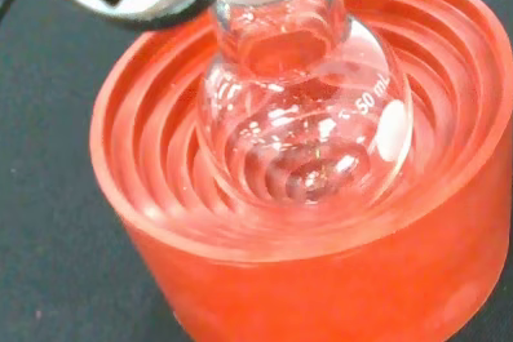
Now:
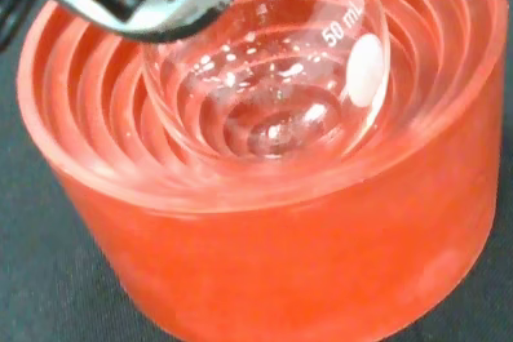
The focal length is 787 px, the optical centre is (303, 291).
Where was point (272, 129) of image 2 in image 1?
[307, 176]
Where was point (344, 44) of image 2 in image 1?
[373, 108]
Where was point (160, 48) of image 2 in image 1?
[211, 111]
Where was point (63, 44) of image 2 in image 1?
[127, 110]
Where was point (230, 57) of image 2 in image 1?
[271, 115]
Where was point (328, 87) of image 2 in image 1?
[359, 140]
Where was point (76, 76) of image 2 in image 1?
[138, 137]
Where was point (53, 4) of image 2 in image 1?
[115, 75]
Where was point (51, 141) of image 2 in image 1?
[122, 200]
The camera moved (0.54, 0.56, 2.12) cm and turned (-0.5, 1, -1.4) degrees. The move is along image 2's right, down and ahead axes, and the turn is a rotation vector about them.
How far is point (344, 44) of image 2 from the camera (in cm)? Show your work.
In image 1: (373, 108)
Lens distortion: small
Corrected for the turn = (373, 108) rotated by (0.5, -1, 1.4) degrees = (364, 103)
Parallax in y = 103 − 44 = 59 px
Pixels from centre = 103 − 291 = -188 px
Depth = (focal length × move down − pixels from centre × move ahead) ÷ parallax = (787 × 0.56 − (-188) × 2.12) ÷ 59 = (440.72 − (-398.56)) ÷ 59 = 839.28 ÷ 59 = 14.2 cm
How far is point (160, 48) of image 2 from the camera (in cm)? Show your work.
In image 1: (211, 111)
Lens distortion: small
Corrected for the turn = (211, 111) rotated by (0.5, -1, 1.4) degrees = (201, 101)
Parallax in y = 101 − 48 = 53 px
Pixels from centre = 101 − 291 = -190 px
Depth = (focal length × move down − pixels from centre × move ahead) ÷ parallax = (787 × 0.56 − (-190) × 2.12) ÷ 53 = (440.72 − (-402.8)) ÷ 53 = 843.52 ÷ 53 = 15.9 cm
